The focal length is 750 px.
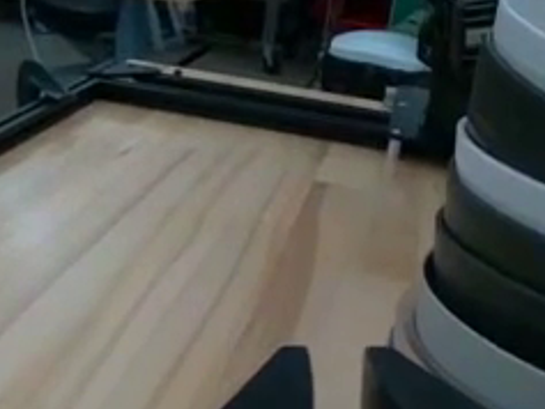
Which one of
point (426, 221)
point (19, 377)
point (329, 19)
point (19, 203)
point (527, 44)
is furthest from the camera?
point (329, 19)

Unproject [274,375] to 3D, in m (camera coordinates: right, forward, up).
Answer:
(0.000, 0.092, -0.021)

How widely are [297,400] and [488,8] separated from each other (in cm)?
48.1

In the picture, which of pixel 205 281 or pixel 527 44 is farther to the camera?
pixel 205 281

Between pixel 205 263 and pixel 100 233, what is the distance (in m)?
0.077

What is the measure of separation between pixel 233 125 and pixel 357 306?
34.9 cm

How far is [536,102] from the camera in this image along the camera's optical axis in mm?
195

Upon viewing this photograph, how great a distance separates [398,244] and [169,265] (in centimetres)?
17.0

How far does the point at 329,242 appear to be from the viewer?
1.714ft

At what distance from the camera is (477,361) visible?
0.679ft

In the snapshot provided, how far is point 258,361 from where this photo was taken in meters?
0.381

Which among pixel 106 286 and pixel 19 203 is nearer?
pixel 106 286

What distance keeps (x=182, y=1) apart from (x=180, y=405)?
187.3 cm

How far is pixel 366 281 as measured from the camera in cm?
47.7

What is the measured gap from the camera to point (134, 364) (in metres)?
0.365

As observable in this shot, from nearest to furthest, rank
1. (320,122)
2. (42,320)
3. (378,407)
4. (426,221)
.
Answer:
(378,407) < (42,320) < (426,221) < (320,122)

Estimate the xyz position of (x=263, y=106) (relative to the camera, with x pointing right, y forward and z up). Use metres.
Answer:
(-0.010, 0.792, 0.101)

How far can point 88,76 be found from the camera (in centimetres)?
79.7

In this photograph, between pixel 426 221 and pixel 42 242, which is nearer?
pixel 42 242

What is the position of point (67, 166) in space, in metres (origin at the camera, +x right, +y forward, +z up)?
(-0.162, 0.596, 0.029)

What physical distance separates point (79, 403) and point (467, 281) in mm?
198

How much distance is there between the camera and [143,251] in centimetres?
47.5

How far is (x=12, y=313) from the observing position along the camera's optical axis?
1.287 feet
